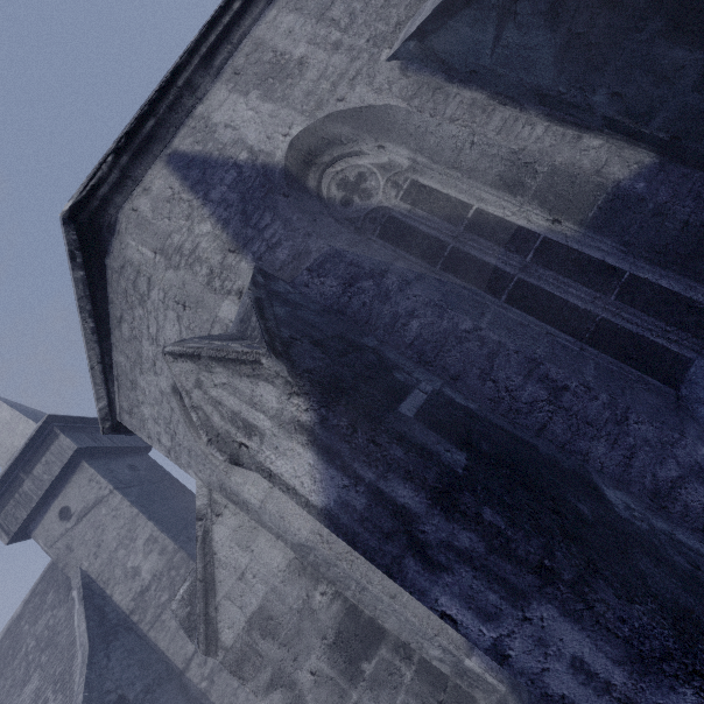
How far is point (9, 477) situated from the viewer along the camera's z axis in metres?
12.9

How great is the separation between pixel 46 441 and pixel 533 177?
54.2ft

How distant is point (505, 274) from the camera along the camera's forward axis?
295cm

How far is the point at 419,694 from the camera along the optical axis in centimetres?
341

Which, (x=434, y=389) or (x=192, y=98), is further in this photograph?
(x=192, y=98)

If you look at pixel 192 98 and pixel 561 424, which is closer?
pixel 561 424

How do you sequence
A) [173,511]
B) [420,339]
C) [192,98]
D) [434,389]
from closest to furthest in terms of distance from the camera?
1. [434,389]
2. [420,339]
3. [192,98]
4. [173,511]

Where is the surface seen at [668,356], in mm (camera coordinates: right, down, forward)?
(2223, 31, 2605)

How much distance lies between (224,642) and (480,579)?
3.36 meters

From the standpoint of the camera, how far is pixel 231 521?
162 inches

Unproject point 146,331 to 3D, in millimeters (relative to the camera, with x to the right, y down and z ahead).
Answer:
(-2038, -199, 3714)

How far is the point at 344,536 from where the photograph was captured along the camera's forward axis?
160cm

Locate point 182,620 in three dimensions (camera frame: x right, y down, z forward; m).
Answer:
(-1.70, 2.69, 3.71)

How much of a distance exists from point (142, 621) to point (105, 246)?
42.3ft

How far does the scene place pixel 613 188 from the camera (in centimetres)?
266

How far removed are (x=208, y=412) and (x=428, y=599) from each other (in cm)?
126

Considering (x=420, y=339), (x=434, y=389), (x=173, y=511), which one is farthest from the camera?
(x=173, y=511)

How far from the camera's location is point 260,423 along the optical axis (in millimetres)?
1702

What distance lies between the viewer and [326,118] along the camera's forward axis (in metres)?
3.30

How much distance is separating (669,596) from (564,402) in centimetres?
118

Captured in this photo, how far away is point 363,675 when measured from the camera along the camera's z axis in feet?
11.4

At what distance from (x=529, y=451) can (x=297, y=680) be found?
3200 mm

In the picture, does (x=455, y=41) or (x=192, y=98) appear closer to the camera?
(x=455, y=41)
